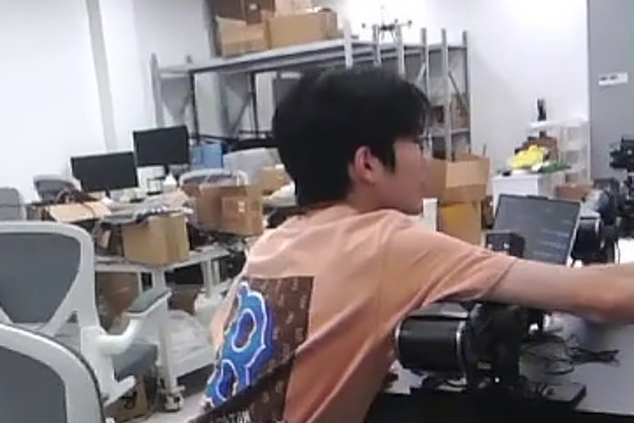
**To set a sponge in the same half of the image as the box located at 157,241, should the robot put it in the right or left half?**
left

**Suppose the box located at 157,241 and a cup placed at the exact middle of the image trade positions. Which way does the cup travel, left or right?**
left

